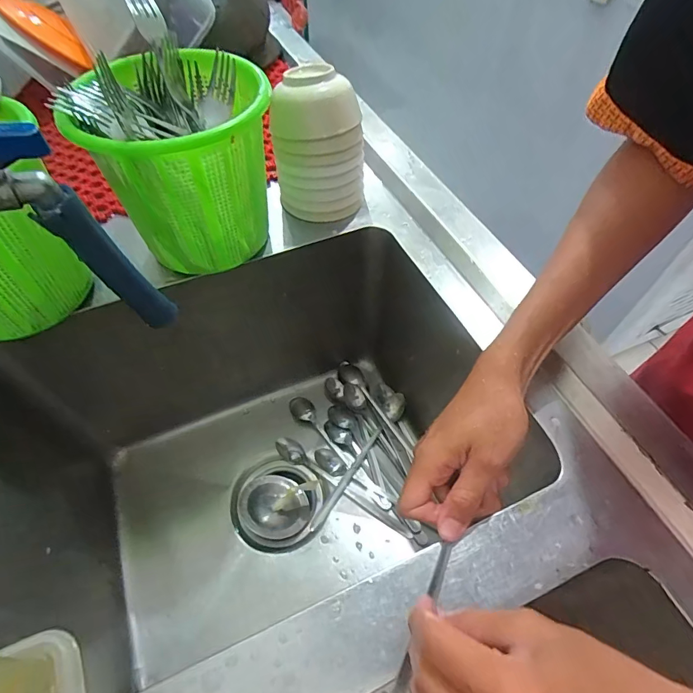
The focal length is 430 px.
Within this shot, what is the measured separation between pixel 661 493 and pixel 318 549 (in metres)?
0.354

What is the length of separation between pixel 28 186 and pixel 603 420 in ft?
1.242

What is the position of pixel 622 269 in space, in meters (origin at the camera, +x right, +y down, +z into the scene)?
(0.203, -0.057, 0.319)

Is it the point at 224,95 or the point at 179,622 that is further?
the point at 179,622

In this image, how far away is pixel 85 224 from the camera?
214 millimetres

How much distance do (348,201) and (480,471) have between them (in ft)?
0.993

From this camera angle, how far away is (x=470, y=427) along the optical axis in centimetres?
28.4

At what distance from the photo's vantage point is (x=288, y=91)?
0.385 m

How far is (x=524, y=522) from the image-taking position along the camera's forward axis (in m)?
0.289

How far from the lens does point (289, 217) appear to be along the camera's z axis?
46.5 centimetres

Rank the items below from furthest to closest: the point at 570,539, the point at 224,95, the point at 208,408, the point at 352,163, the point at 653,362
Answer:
the point at 208,408 → the point at 653,362 → the point at 352,163 → the point at 224,95 → the point at 570,539

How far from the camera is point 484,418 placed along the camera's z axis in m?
0.284

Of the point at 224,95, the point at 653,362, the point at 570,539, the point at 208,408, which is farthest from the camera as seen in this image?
the point at 208,408

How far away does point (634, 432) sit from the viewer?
0.313m

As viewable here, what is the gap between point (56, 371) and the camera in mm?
429

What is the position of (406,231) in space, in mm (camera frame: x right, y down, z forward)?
(63, -121, 456)

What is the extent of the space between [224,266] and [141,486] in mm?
320

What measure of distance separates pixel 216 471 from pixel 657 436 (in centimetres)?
47.9

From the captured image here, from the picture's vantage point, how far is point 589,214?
1.041 ft

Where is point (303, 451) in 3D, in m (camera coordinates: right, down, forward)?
(-0.057, 0.139, 0.568)

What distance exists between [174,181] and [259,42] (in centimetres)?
45.5

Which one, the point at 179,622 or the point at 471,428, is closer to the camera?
the point at 471,428

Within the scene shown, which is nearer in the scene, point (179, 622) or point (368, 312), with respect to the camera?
point (179, 622)
